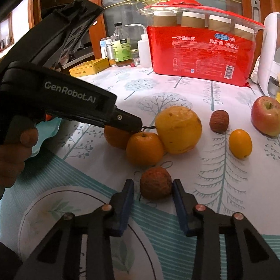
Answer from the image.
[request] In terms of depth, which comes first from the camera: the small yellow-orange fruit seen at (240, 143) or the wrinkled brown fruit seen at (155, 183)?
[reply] the wrinkled brown fruit
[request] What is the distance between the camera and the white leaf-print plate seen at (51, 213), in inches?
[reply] 4.3 in
